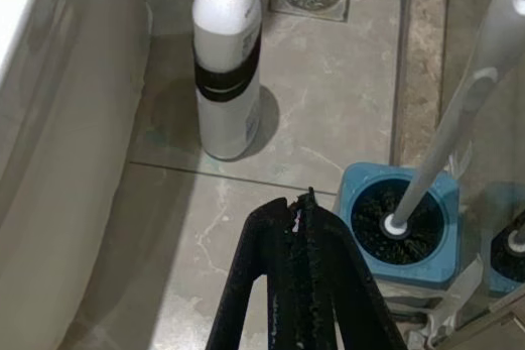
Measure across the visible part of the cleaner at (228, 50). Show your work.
True size ≈ 6.3 cm
Edge pixels: (192, 50), (260, 50)
Size in the image = 260 - 192 = 68 px
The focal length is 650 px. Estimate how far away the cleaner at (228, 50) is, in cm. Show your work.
Distance from the camera = focal length · true size / size in the image = 650 · 6.3 / 68 = 60.2 cm
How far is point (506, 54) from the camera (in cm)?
33.1
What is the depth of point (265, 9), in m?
0.828
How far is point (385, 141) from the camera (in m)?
0.767
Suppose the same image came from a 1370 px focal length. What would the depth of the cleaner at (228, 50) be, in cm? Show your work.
Distance from the camera = focal length · true size / size in the image = 1370 · 6.3 / 68 = 126.9 cm
